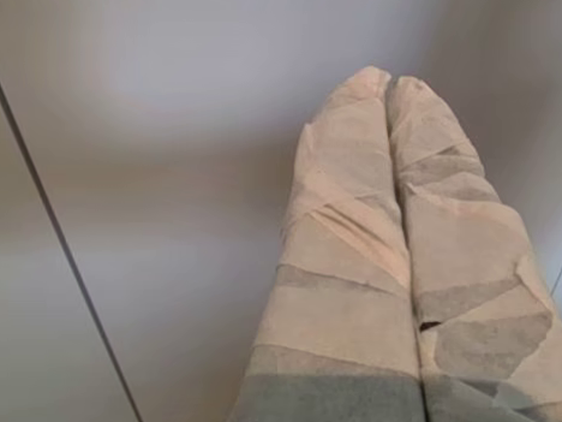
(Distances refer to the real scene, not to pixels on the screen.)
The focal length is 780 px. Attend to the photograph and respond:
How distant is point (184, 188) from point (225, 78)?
109mm

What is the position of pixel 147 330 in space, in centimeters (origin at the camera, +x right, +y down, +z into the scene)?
(-12.1, 10.6, 72.6)

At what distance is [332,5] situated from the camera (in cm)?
45.9

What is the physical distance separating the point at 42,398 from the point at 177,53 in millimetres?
463

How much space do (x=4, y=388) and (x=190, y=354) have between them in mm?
175

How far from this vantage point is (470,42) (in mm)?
511

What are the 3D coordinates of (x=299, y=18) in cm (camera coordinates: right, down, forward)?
(1.1, -11.6, 46.2)

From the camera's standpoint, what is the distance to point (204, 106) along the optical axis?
1.661 ft

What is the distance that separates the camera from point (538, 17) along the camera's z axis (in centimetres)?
50.6

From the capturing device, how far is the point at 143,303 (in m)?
0.689

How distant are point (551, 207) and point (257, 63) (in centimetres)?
35.5

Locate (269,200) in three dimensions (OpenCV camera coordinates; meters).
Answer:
(-0.008, -0.009, 0.602)

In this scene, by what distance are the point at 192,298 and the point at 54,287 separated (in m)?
0.121

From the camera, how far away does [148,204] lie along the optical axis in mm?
576

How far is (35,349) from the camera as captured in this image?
0.709m

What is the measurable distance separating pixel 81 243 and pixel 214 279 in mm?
130

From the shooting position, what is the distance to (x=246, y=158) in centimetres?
55.6

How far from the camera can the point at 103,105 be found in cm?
48.5
